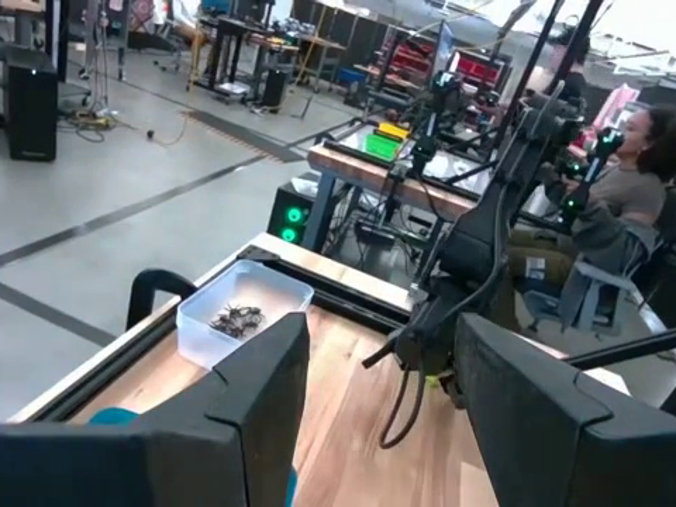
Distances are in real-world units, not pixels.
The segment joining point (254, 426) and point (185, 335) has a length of 54 cm.
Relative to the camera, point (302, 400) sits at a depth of 10 cm.
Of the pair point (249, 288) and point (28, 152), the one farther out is point (28, 152).
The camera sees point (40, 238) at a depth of 223 cm.
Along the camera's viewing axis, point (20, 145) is 291 cm out.
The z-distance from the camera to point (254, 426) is 6 cm.
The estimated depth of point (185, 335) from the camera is 56 cm.
